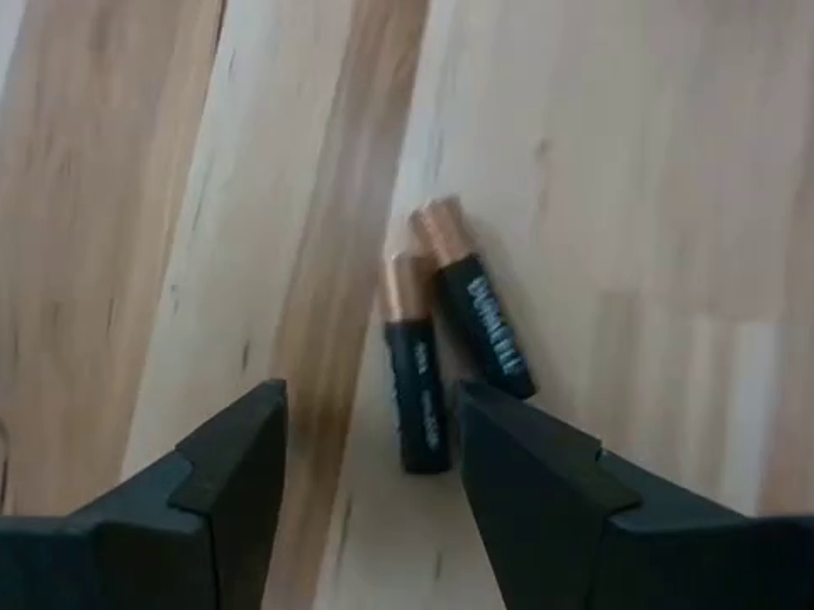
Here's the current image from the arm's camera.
The correct sideways move for the gripper to line up with the copper-tipped battery at pixel (472, 307) is to the right.
Toward the copper-tipped battery at pixel (472, 307), the smallest battery at pixel (404, 302) needs a camera-frame move of 1.2 cm to the right, 0.1 cm down and 0.3 cm back.
